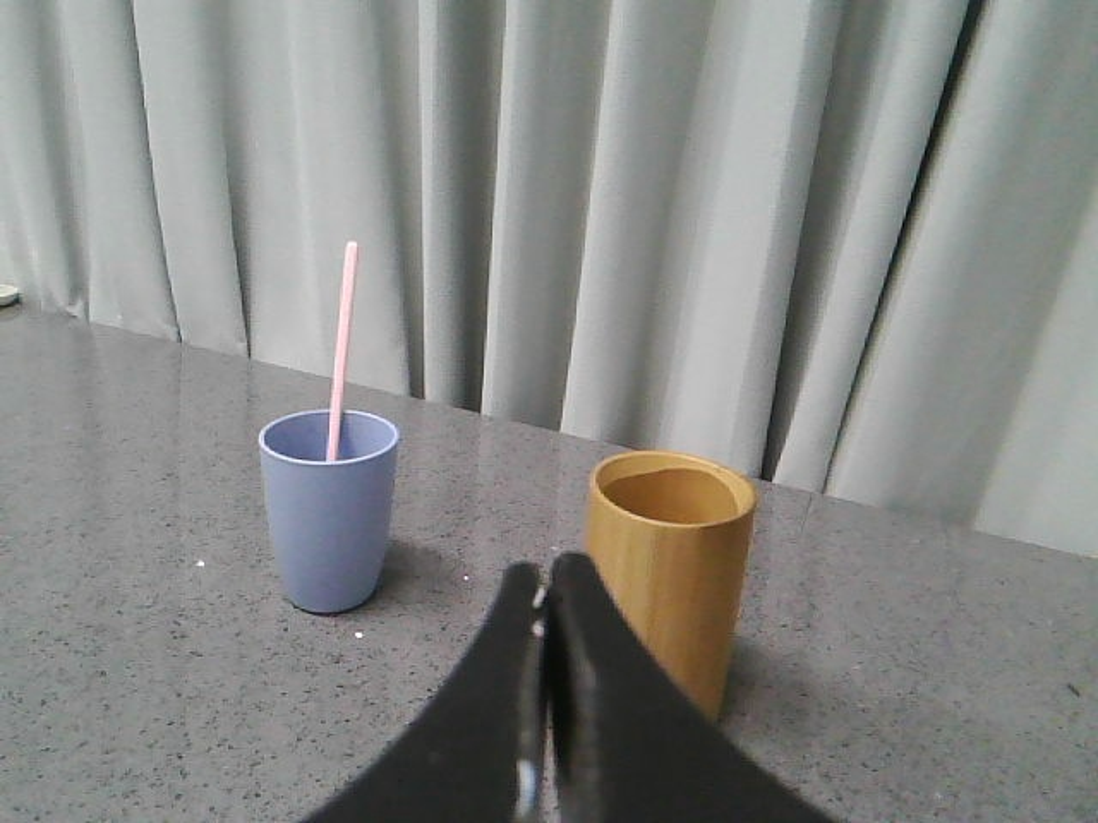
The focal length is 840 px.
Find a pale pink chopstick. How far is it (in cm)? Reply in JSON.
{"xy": [352, 247], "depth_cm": 52.4}
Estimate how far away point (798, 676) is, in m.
0.483
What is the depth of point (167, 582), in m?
0.519
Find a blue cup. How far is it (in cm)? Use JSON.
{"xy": [330, 510], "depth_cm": 46.5}
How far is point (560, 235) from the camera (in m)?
0.779
